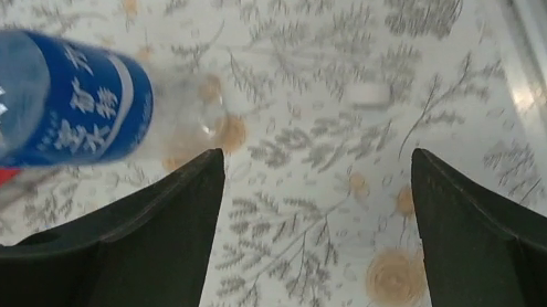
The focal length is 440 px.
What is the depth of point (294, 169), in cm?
31.9
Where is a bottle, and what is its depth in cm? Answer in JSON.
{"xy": [53, 102], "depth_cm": 17.9}
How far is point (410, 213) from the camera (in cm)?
29.8
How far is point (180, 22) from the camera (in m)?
0.352
